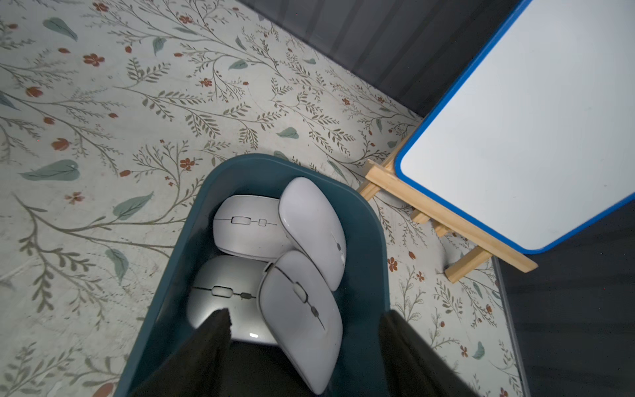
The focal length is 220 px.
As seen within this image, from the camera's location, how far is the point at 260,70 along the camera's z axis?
1.087ft

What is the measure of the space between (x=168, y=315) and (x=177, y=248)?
0.131 feet

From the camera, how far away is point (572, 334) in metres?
0.321

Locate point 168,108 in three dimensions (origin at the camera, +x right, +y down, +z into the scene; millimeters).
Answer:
(-155, -90, 247)

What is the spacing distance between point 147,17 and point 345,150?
307 mm

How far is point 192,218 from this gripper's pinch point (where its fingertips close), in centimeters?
10.1

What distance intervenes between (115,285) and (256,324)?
11.1cm

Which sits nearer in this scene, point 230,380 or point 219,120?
point 230,380

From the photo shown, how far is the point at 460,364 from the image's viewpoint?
0.266 meters

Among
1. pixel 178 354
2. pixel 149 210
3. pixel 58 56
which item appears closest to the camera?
pixel 178 354

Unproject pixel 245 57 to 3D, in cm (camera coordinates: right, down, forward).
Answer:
(-9.2, -19.1, 33.0)

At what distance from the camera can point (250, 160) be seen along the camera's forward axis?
18.9 centimetres

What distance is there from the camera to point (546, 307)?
1.159 feet

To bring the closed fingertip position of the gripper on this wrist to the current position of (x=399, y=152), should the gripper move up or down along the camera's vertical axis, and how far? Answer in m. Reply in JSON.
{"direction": "up", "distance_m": 0.089}

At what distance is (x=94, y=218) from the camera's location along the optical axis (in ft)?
0.595

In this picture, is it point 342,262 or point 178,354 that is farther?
point 342,262

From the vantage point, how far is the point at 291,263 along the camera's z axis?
0.176 m

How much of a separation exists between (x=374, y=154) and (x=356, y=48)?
19.5 centimetres

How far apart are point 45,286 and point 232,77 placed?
26.9 centimetres

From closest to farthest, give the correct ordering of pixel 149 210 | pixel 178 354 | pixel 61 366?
1. pixel 178 354
2. pixel 61 366
3. pixel 149 210

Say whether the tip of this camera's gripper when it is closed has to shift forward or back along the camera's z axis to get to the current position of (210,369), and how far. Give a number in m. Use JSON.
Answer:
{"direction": "back", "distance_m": 0.026}

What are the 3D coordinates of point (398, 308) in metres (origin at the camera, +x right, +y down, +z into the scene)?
(0.106, 0.125, 0.262)

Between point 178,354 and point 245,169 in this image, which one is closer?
point 178,354

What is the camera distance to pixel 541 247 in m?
0.236

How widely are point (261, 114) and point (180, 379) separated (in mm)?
284

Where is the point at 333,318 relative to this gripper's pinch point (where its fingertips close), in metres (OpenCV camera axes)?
(0.021, 0.046, 0.092)

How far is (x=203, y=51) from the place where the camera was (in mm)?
302
